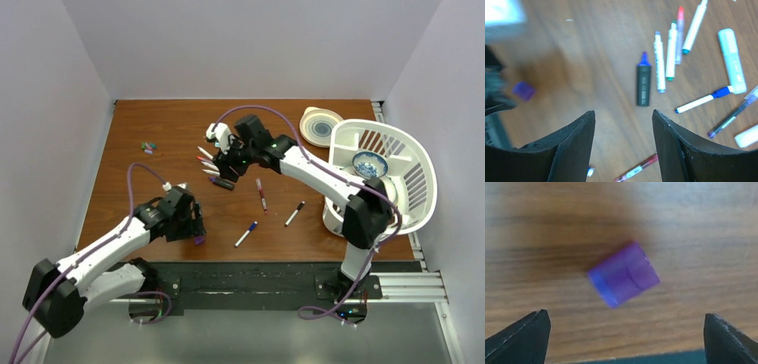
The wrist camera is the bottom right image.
the loose purple pen cap at (624, 275) camera depth - 0.174 m.
the loose purple pen cap at (624, 275) width, estimated - 0.031 m.
